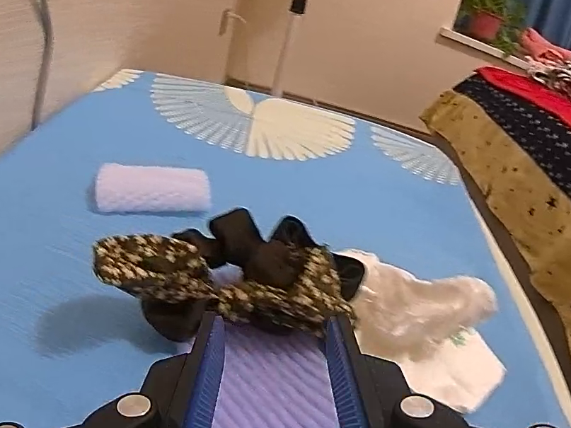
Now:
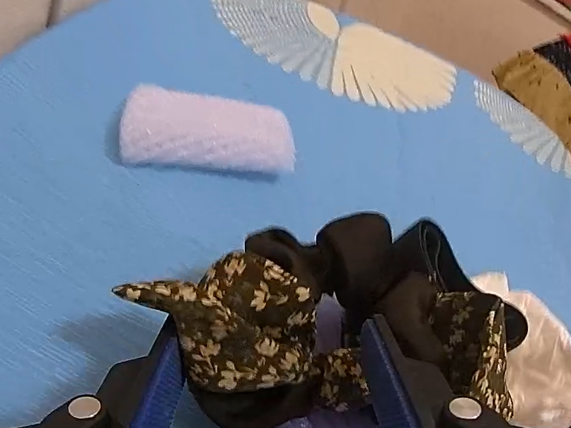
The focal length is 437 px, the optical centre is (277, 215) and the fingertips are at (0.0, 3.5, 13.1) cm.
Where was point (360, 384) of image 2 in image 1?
[246, 315]
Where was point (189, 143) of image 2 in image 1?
[141, 195]
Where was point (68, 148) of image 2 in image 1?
[62, 205]
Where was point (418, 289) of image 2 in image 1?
[274, 248]
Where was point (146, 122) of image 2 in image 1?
[111, 185]
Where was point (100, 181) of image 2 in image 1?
[86, 223]
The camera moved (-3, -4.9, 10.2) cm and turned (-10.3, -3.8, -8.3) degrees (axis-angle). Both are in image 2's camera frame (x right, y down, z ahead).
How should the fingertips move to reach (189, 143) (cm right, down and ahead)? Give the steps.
Match in image 1: (141, 195)
Lens distortion: small
Corrected for the turn = (141, 195) rotated by (10.3, 3.8, 8.3) degrees = (179, 98)
Disparity in y = 98 - 143 = -45 px
Pixels from centre = 98 - 215 = -117 px
Depth = (focal length * move down - pixels from centre * move ahead) / disparity = (437 * (-4.9) - (-117) * 10.2) / (-45) = (-2141.3 - (-1193.4)) / (-45) = -947.9 / (-45) = 21.1 cm
Right of the camera = (x - centre x) * depth / focal length = (189 - 277) * 21.1 / 437 = -4.2 cm
Down from the camera = (y - centre y) * depth / focal length = (143 - 215) * 21.1 / 437 = -3.5 cm
From the fingertips = (right, down, depth) - fingertips = (-4.2, -3.5, 21.1) - (0.0, 3.5, 13.1) = (-4.2, -7.0, 8.0) cm
Is that point where the fingertips would close? no
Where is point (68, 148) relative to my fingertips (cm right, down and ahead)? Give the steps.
Match in image 1: (62, 205)
Lens distortion: significant, but it mostly cancels in the depth
Corrected for the turn = (62, 205) rotated by (10.3, 3.8, 8.3) degrees = (101, 98)
Disparity in y = 98 - 148 = -50 px
Pixels from centre = 98 - 215 = -117 px
Depth = (focal length * move down - pixels from centre * move ahead) / disparity = (437 * (-4.9) - (-117) * 10.2) / (-50) = (-2141.3 - (-1193.4)) / (-50) = -947.9 / (-50) = 19.0 cm
Right of the camera: about -10.0 cm
Down from the camera: about -3.2 cm
From the fingertips = (right, down, depth) - fingertips = (-10.0, -3.2, 19.0) - (0.0, 3.5, 13.1) = (-10.0, -6.7, 5.9) cm
Is that point where the fingertips would close? no
